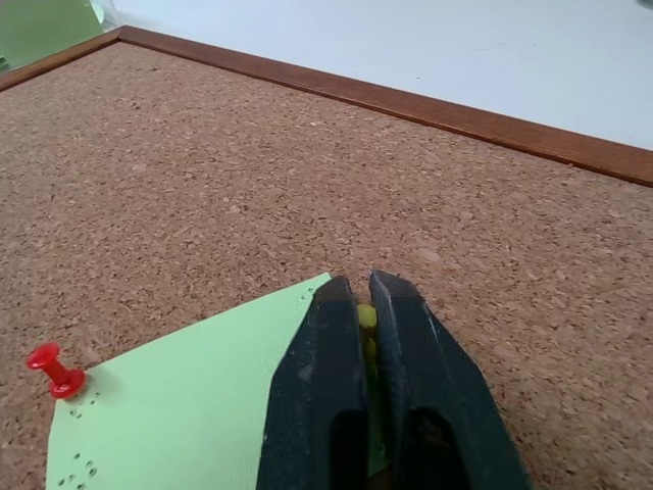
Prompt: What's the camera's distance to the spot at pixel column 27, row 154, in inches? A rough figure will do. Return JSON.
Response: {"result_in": 7}

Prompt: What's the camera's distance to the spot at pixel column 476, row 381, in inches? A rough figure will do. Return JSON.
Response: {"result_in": 3}

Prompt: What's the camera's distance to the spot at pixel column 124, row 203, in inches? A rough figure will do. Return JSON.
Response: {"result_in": 6}

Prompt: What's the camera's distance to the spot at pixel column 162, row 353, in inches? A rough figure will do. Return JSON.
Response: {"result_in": 4}

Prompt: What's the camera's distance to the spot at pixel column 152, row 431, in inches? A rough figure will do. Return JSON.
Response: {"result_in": 4}

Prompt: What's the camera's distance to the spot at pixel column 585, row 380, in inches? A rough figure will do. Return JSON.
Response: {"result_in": 3}

